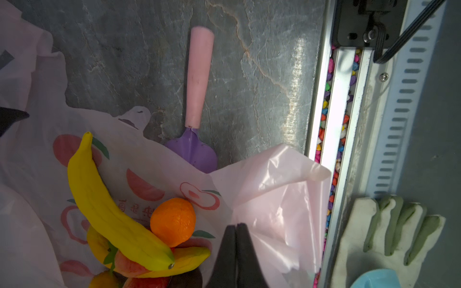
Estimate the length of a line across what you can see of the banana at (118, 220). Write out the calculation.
Physical size ≈ 17.1 cm
Opposite edges: (74, 154), (153, 271)
Size in the image = √((153 - 74)² + (271 - 154)²) = 141 px
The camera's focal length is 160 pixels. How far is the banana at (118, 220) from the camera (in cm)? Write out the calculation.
Distance = focal length × physical size / size in the image = 160 × 17.1 / 141 = 19.4 cm
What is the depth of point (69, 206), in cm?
24.9
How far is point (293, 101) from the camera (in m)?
0.206
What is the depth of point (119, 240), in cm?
19.6
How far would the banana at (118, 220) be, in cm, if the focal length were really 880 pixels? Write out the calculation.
Distance = focal length × physical size / size in the image = 880 × 17.1 / 141 = 106.7 cm
